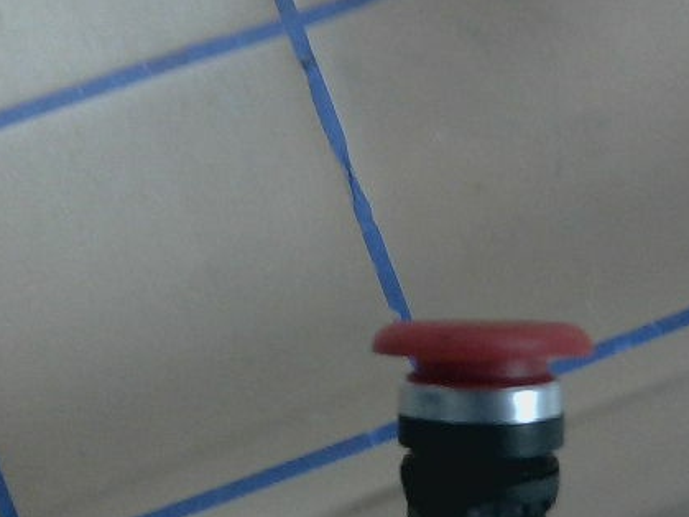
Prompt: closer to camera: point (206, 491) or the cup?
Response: No cup in view

Prompt: Please give distance of point (656, 127) from point (199, 109). [cm]
Response: 26.1

